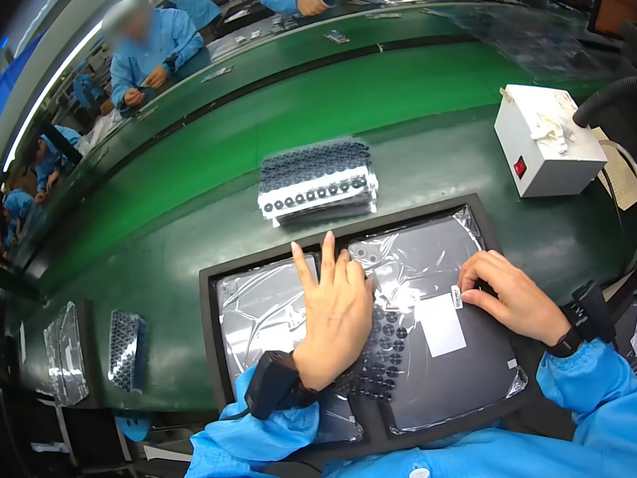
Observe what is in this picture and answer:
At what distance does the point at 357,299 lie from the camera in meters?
0.287

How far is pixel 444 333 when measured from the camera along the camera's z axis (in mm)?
299

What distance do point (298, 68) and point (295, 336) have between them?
24.85 inches

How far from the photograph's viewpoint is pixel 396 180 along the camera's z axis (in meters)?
0.422

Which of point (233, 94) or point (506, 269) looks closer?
point (506, 269)

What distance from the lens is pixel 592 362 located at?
16.1 cm

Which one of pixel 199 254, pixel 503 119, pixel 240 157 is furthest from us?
pixel 240 157

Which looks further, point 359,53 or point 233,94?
point 233,94

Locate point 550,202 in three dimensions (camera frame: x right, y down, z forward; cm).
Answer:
(36.0, -6.1, 32.8)

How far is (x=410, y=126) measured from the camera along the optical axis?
0.454 metres

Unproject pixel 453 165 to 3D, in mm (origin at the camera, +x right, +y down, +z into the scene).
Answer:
(210, -120, 400)

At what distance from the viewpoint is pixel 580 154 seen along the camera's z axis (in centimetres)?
23.5

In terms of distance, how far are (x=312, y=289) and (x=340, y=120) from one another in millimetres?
352

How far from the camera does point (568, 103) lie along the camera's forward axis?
0.878 feet

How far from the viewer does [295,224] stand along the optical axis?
1.479 ft

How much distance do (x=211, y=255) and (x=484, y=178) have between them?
0.470 metres

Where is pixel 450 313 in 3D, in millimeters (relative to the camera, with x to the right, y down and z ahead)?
(157, 92, 306)

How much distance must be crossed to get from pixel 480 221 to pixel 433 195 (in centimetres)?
9.0

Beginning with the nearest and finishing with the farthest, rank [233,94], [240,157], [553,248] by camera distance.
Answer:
1. [553,248]
2. [240,157]
3. [233,94]

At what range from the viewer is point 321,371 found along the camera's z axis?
259 millimetres

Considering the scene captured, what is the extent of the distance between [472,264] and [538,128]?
0.698 ft

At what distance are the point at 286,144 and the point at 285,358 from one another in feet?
1.357

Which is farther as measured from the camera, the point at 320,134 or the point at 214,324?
the point at 320,134
